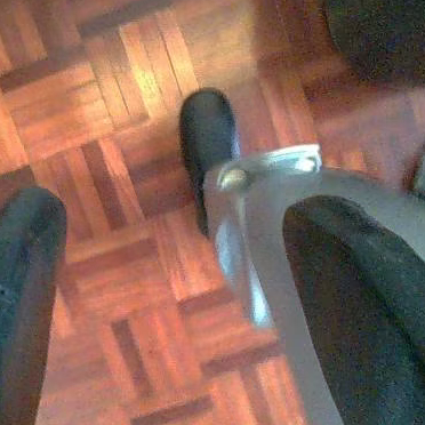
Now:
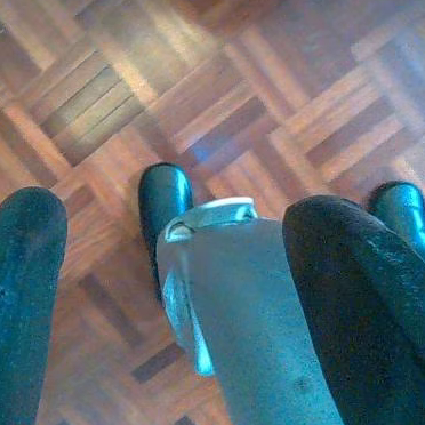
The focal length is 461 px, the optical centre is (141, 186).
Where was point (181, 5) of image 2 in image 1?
[304, 112]
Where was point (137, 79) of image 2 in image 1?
hidden
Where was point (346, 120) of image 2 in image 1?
hidden
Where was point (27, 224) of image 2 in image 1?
on the gripper
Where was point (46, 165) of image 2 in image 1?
[119, 209]
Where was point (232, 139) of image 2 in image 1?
hidden
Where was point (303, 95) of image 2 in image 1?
hidden
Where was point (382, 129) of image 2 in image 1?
out of view
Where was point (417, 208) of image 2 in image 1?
out of view
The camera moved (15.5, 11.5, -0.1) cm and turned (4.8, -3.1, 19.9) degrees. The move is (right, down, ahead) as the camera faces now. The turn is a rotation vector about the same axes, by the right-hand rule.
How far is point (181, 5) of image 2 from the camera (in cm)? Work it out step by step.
Match in image 1: (304, 112)
Lens distortion: small
Without the rotation = (304, 112) rotated by (-4.8, 3.1, -19.9) degrees = (301, 94)
Shift in x = 301 - 181 = 120 px
Pixels from centre = 301 - 141 = 160 px
Depth = (focal length × move right - pixels from centre × move ahead) / shift = (461 × 15.5 - 160 × (-0.1)) / 120 = (7145.5 - (-16)) / 120 = 7161.5 / 120 = 59.7 cm
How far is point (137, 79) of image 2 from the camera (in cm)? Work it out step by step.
Match in image 1: hidden, so can't triangulate
Estimated depth ≈ 60.7 cm
